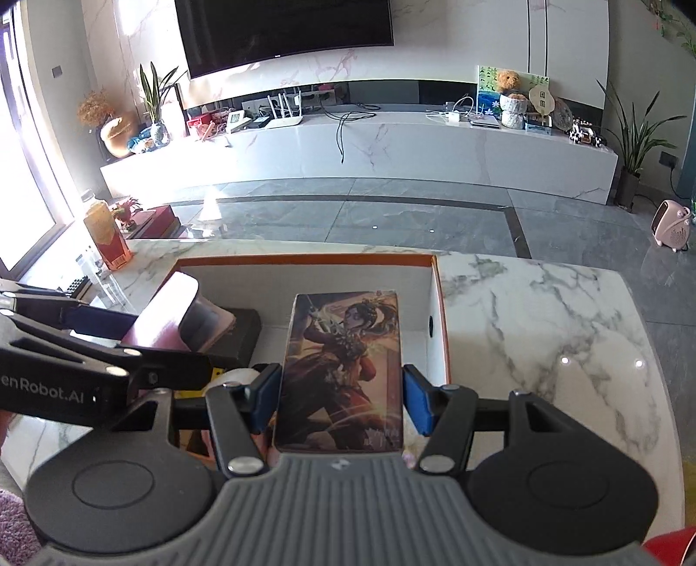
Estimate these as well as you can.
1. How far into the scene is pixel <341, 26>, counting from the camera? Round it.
1.2 m.
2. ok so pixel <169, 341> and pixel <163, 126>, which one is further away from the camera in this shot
Pixel <163, 126>.
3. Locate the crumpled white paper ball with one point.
No crumpled white paper ball visible.
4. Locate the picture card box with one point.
<344, 370>
